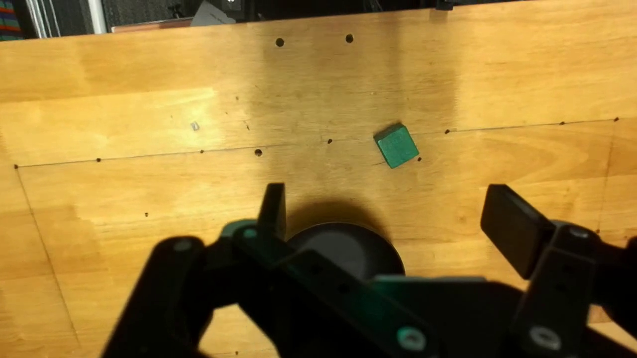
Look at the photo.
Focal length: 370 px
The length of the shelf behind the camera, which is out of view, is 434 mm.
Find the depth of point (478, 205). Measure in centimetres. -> 48.1 cm
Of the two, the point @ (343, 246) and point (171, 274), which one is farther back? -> the point @ (343, 246)
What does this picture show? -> It shows a view past a black gripper onto a light wooden tabletop with a small green block and a dark round object on it.
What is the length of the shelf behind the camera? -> The shelf behind the camera is 434 mm long.
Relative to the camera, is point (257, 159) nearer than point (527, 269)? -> no
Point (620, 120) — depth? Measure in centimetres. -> 45.6 cm
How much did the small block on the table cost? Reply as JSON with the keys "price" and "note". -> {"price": null, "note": "The price can't be told from the photo."}
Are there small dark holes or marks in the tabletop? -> Yes, several small dark holes or marks are scattered across it.
